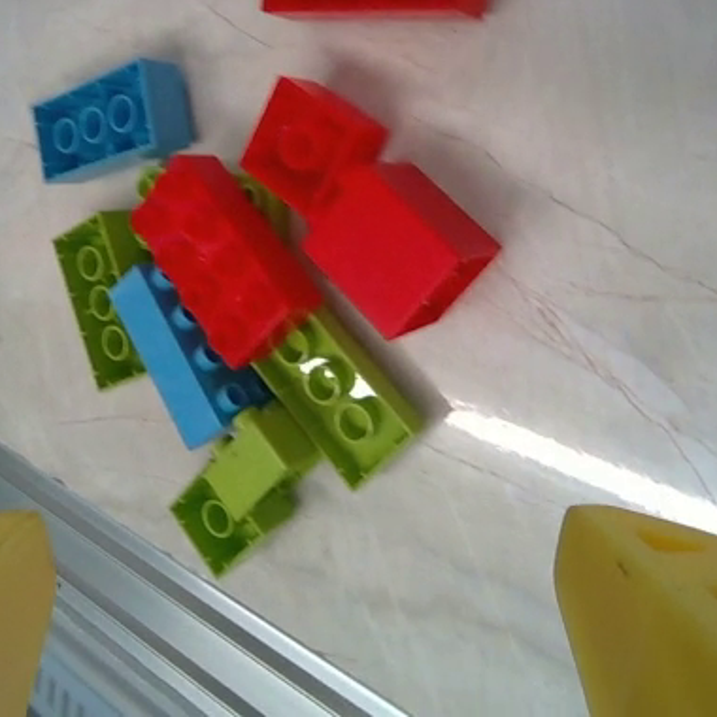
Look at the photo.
Determine if the end effector, advanced 5 cm along its pointing direction, would still be short of the red lego at (393, 240). Return a boolean.
true

does the gripper need to shift right to line up with the blue lego at (123, 117)
Return a boolean.
false

Right or left: which way to slide the gripper toward the red lego at (393, 240)?
right

Does the TCP fall short of the blue lego at (123, 117) after 34 cm along its heading? Return a boolean.
false

